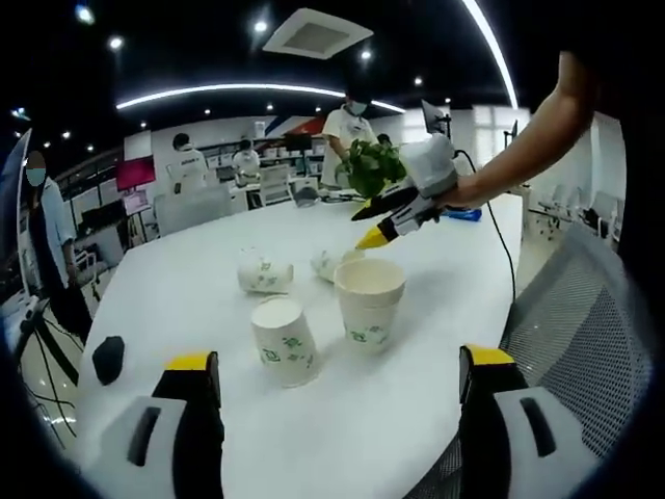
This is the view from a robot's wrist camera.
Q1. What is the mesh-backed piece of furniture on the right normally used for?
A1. Sitting on

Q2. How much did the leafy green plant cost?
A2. I can't tell the plant's price from the photo.

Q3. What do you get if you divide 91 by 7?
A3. 13

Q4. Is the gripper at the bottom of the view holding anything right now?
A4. No, its two yellow-tipped jaws are open with nothing held between them.

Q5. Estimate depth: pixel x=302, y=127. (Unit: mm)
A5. 5921

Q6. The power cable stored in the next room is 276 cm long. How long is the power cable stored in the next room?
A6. 276 cm

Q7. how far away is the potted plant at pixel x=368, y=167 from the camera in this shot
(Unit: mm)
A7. 780

